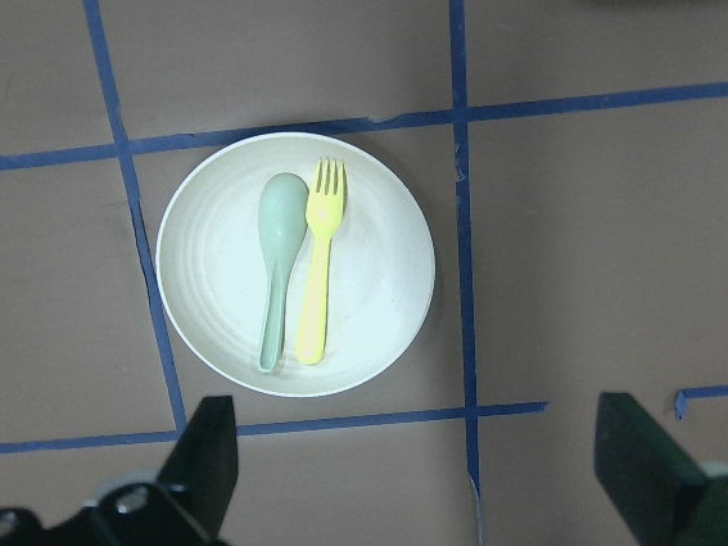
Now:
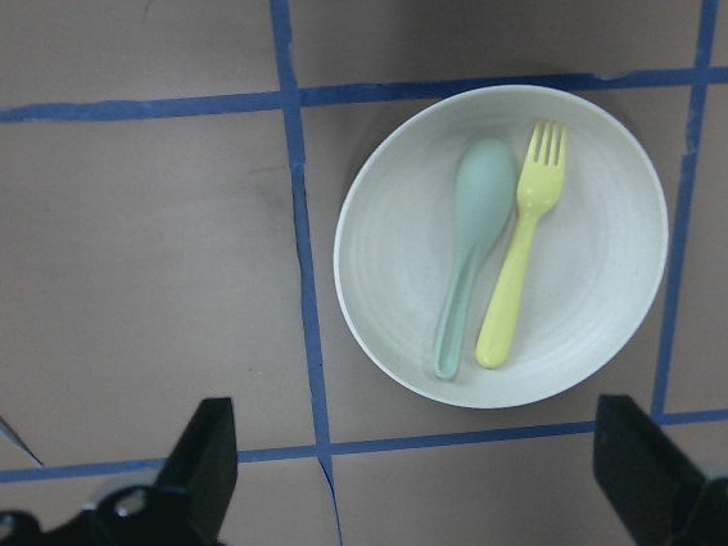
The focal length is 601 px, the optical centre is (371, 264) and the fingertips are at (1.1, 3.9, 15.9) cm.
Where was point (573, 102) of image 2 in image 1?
[339, 144]
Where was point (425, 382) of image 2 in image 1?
[251, 376]
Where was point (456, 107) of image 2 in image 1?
[244, 150]
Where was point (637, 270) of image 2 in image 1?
[415, 277]
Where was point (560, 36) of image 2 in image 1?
[335, 90]
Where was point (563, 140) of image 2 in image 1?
[340, 173]
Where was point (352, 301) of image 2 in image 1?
[183, 310]
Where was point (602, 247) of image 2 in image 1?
[389, 259]
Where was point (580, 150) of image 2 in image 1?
[360, 180]
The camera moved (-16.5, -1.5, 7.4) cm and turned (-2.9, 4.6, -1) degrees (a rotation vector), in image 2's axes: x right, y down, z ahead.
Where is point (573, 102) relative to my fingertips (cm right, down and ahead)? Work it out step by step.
Match in image 1: (339, 144)
Lens distortion: small
With the camera's turn undone = (339, 144) rotated by (2.9, -4.6, 1) degrees = (292, 110)
Parallax in x = 292 - 573 = -281 px
Pixels from centre = 292 - 371 = -79 px
Depth = (focal length · move right - pixels from centre · move ahead) / parallax = (601 · (-16.5) - (-79) · 7.4) / (-281) = (-9916.5 - (-584.6)) / (-281) = -9331.9 / (-281) = 33.2 cm
Right of the camera = (x - centre x) · depth / focal length = (573 - 371) · 33.2 / 601 = 11.2 cm
Down from the camera = (y - centre y) · depth / focal length = (102 - 264) · 33.2 / 601 = -8.9 cm
From the fingertips = (right, down, depth) - fingertips = (11.2, -8.9, 33.2) - (1.1, 3.9, 15.9) = (10.1, -12.8, 17.3) cm
Between the fingers? no
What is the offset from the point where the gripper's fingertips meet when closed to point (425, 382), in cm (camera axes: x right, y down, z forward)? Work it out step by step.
Match in image 1: (251, 376)
Lens distortion: small
With the camera's turn undone = (251, 376) rotated by (2.9, -4.6, 1) degrees = (199, 344)
Parallax in x = 199 - 425 = -226 px
Pixels from centre = 199 - 371 = -172 px
Depth = (focal length · move right - pixels from centre · move ahead) / parallax = (601 · (-16.5) - (-172) · 7.4) / (-226) = (-9916.5 - (-1272.8)) / (-226) = -8643.7 / (-226) = 38.2 cm
Right of the camera = (x - centre x) · depth / focal length = (425 - 371) · 38.2 / 601 = 3.4 cm
Down from the camera = (y - centre y) · depth / focal length = (382 - 264) · 38.2 / 601 = 7.5 cm
From the fingertips = (right, down, depth) - fingertips = (3.4, 7.5, 38.2) - (1.1, 3.9, 15.9) = (2.3, 3.6, 22.3) cm
Between the fingers? no
